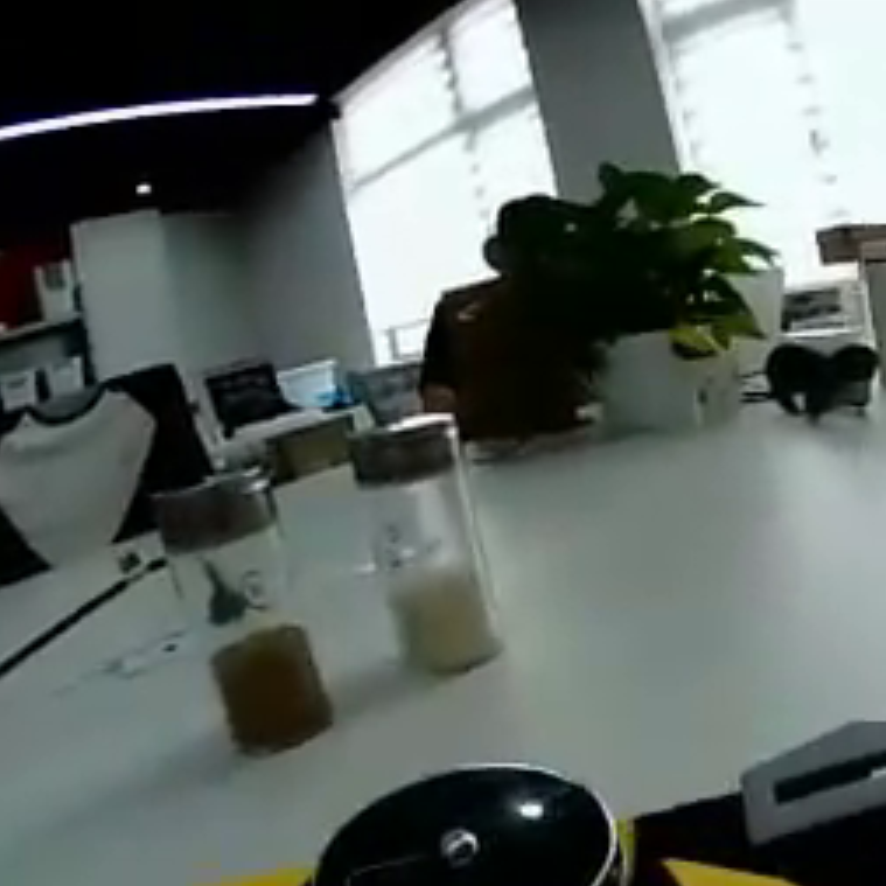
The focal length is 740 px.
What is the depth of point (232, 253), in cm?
502.3
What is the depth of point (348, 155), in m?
3.972
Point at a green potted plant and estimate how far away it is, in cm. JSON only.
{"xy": [632, 274], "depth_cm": 89.4}
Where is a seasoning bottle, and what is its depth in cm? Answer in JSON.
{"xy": [218, 527], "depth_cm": 29.1}
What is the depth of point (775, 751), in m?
0.243
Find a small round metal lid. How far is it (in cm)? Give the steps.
Position in the image: (407, 450)
Edges: (350, 462), (456, 439)
Apparent size = sqrt((456 - 350)^2 + (462 - 439)^2) = 108 px
Real size: about 5.1 cm
Distance from the camera = focal length * real size / apparent size = 740 * 5.1 / 108 = 34.9 cm
